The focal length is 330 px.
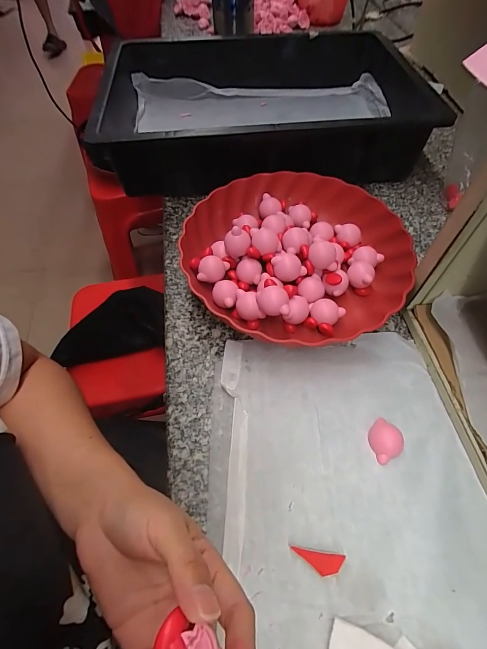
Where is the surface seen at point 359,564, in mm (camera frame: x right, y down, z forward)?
(83, 173, 234)

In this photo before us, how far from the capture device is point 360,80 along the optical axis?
0.61m

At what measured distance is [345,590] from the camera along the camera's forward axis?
22.6cm

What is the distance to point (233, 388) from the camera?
0.31 metres

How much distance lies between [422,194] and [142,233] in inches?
52.61

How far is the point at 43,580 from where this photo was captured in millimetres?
187

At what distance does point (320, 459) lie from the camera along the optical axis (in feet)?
0.90

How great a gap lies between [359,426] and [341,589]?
0.387ft

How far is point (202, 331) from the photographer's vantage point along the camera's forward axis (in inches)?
13.79

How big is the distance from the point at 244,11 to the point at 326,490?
31.78 inches

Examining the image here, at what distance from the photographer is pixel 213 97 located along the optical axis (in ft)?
2.08

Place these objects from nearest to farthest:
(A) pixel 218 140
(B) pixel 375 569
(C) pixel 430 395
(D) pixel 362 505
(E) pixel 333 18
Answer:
(B) pixel 375 569 → (D) pixel 362 505 → (C) pixel 430 395 → (A) pixel 218 140 → (E) pixel 333 18

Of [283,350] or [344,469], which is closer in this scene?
[344,469]

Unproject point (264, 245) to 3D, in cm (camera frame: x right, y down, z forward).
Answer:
(2.3, -8.6, 36.0)

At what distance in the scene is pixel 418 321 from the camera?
1.091ft

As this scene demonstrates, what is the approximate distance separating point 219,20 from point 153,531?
84.8 cm

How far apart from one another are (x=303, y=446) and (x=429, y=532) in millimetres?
110

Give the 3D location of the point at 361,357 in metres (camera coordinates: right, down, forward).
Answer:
(0.117, 0.033, 0.325)

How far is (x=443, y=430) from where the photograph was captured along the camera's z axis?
287mm

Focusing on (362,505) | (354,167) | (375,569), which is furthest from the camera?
(354,167)

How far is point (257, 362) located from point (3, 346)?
21.6 centimetres

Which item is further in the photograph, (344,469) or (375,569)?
(344,469)

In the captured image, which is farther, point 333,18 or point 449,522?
point 333,18
